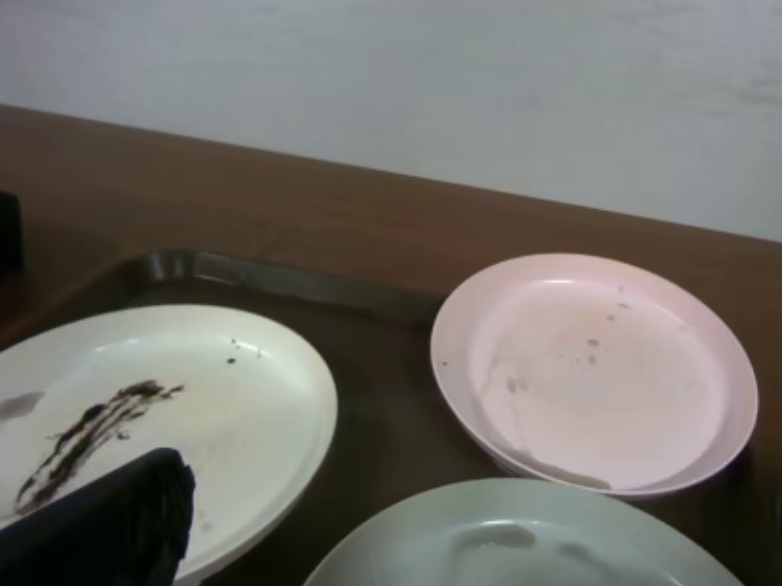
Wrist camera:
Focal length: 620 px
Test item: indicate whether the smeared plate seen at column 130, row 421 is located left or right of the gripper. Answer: left
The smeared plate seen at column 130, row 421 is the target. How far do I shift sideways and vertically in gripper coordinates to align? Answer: left by 18.1 centimetres; down by 13.5 centimetres
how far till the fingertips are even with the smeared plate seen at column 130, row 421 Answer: 17.6 centimetres
